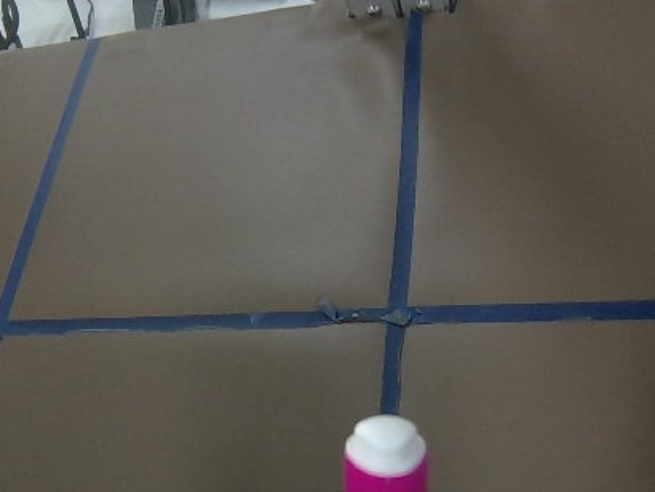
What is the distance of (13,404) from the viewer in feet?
1.374

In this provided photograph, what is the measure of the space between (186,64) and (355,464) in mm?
432

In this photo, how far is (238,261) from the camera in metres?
0.425

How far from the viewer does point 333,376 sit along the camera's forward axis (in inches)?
14.64

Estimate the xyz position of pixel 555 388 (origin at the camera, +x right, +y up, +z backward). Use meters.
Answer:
(0.105, -0.066, -0.338)

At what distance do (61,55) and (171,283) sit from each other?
0.243 m

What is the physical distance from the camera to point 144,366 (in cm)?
40.7

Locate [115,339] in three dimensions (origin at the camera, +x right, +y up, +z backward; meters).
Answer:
(-0.121, -0.053, -0.422)

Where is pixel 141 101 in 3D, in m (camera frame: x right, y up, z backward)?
(-0.129, 0.100, -0.516)

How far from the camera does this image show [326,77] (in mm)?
478

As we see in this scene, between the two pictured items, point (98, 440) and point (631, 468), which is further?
point (98, 440)

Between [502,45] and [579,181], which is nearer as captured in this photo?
[579,181]

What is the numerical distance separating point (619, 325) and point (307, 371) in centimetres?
15.3

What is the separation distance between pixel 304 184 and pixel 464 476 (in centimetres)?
19.4

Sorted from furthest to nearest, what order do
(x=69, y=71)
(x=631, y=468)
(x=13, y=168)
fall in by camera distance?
1. (x=69, y=71)
2. (x=13, y=168)
3. (x=631, y=468)

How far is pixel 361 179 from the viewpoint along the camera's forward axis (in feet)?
1.409

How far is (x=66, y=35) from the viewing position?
66.9 cm

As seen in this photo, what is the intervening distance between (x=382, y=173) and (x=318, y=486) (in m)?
0.179

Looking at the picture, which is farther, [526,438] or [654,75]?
[654,75]

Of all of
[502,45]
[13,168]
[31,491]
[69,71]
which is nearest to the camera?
[31,491]

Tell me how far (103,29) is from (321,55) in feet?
0.870

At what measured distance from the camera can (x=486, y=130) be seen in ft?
1.384

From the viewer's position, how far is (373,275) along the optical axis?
39.5cm
